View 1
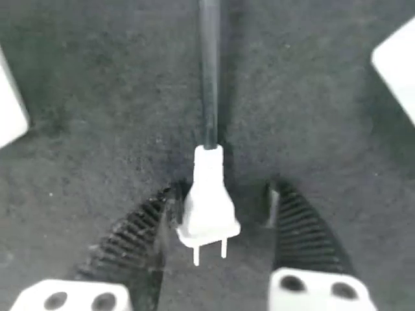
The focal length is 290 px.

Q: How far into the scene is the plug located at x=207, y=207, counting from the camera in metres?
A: About 0.111 m.
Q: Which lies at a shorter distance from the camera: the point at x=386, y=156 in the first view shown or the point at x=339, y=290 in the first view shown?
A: The point at x=339, y=290 in the first view shown.
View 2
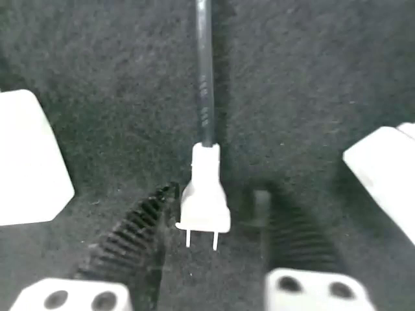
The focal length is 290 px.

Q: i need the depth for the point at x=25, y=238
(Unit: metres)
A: About 0.150 m.
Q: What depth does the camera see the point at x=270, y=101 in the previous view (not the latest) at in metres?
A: About 0.095 m.
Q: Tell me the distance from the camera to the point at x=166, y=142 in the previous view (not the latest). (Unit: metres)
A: About 0.107 m.
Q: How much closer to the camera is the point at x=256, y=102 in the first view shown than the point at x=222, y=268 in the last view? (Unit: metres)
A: 0.058 m.
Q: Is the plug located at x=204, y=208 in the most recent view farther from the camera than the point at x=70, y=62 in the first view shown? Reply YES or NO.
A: YES.
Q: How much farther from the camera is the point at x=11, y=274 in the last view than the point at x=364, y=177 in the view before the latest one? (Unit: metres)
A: 0.057 m.
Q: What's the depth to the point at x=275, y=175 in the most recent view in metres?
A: About 0.126 m.
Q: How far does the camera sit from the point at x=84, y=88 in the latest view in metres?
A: About 0.112 m.
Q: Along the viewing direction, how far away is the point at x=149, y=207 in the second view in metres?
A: About 0.110 m.
